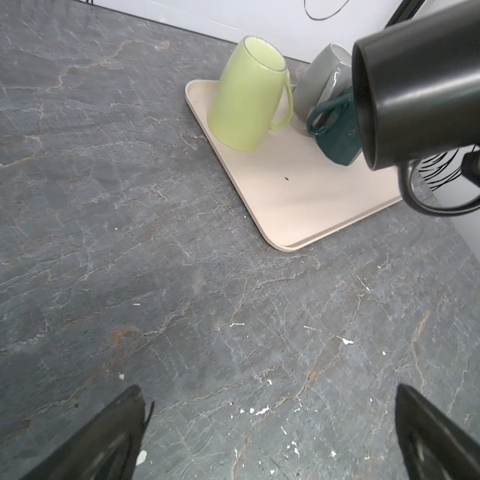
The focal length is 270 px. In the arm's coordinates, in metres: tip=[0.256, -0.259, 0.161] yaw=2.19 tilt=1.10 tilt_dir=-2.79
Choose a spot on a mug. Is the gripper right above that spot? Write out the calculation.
Mug: at (459, 75)
Where the gripper would land: (181, 411)
Error right in the image ≈ 0.078 m
Error up in the image ≈ 0.142 m
Image right, in the arm's axes = (cos(yaw), sin(yaw)) = (cos(2.19), sin(2.19)) = (-0.580, 0.814)
Image up, in the arm's axes = (-sin(yaw), cos(yaw)) = (-0.814, -0.580)
Move = error right * image right + error up * image up = 0.078 * (-0.580, 0.814) + 0.142 * (-0.814, -0.580) = (-0.161, -0.019) m
Goal = tip + move = (0.256, -0.259) + (-0.161, -0.019) = (0.095, -0.278) m
Length of the move = sqrt((-0.161)^2 + (-0.019)^2) = 0.162 m
Lined up (within 0.02 m)? 0.162 >= 0.02, so no
